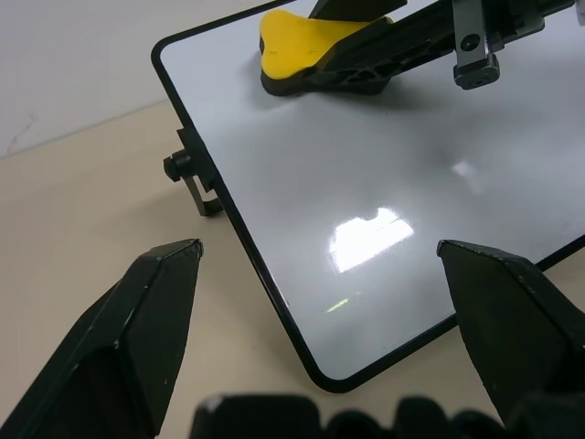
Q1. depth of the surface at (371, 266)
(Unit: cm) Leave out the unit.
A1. 16.1

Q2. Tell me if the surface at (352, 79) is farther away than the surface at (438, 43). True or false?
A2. true

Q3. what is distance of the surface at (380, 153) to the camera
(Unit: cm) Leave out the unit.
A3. 18.0

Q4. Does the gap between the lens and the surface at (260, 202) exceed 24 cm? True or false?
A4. false

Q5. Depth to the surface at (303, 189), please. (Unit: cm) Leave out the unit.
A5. 17.4

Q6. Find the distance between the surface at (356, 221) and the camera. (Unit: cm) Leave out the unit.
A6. 16.8

